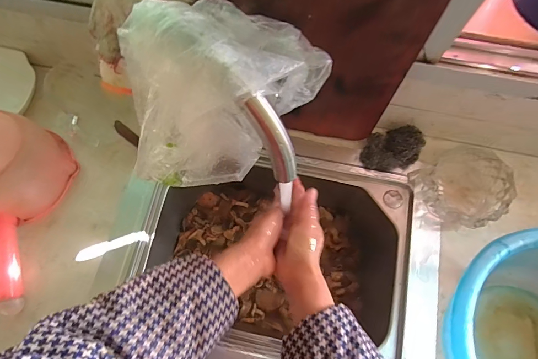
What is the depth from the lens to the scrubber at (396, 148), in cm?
56.7
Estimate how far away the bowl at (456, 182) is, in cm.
54.6
